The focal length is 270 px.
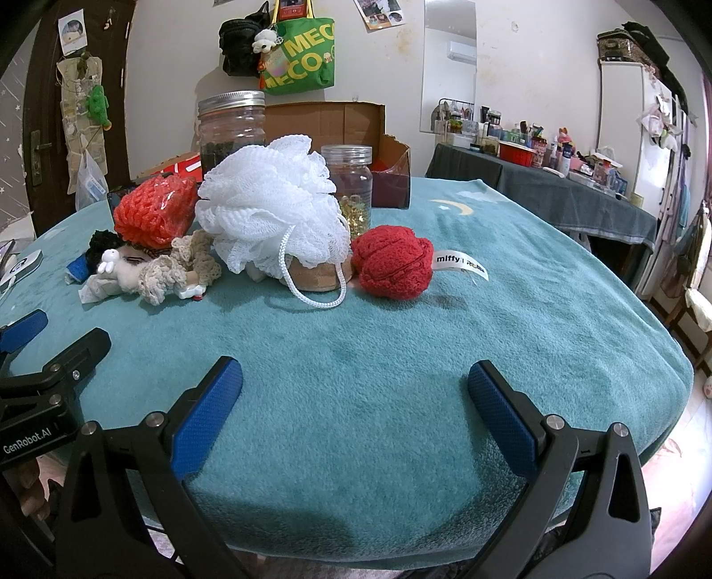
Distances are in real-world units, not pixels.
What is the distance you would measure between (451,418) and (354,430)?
3.7 centimetres

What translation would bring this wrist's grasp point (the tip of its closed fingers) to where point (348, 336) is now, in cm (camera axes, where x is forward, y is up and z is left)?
(0.3, 1.2, 0.4)

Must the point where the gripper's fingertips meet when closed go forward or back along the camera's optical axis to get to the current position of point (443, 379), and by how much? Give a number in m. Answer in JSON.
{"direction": "back", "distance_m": 0.021}

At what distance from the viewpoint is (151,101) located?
3.273 ft

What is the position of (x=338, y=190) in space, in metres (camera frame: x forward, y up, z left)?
(0.202, 0.071, 0.012)

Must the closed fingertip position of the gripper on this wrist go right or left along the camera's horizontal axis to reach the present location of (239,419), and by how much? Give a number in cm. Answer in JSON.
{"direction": "left", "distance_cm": 4.4}

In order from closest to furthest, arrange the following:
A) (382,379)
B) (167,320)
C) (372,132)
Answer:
(382,379) → (167,320) → (372,132)

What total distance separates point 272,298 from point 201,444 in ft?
0.325

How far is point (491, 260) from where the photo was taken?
0.671 ft

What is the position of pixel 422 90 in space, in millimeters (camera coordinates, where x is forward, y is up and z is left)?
(1102, 973, -344)

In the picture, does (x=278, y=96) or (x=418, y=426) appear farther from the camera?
(x=278, y=96)

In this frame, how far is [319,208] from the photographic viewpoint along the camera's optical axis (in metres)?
0.148

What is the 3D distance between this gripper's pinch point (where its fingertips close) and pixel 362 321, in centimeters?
2.1

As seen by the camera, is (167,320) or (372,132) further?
(372,132)

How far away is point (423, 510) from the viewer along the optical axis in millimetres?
62

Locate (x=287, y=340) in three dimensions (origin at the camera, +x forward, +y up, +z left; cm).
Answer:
(12.8, -2.7, 3.2)

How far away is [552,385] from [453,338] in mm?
59

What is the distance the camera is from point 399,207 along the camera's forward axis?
31.0 centimetres

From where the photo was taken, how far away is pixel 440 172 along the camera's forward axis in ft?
3.979

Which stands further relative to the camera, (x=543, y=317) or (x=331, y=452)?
(x=543, y=317)

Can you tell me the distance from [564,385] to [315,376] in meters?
0.120

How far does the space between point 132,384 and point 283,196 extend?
0.120 m

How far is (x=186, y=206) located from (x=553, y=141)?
68.86 inches

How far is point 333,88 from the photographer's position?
1097 millimetres

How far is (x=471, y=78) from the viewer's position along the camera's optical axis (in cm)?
104.3

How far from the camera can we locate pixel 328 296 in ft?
0.524

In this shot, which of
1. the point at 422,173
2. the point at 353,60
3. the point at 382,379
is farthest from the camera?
the point at 422,173
